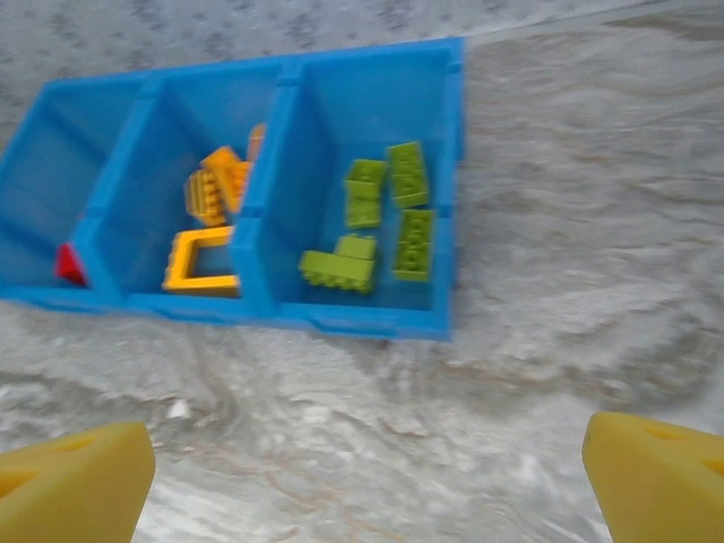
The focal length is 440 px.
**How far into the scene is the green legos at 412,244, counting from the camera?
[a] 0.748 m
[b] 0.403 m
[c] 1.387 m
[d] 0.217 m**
b

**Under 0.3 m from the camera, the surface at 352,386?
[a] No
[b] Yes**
a

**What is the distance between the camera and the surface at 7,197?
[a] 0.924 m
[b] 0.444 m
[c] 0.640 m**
b

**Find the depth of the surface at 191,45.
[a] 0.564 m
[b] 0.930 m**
a

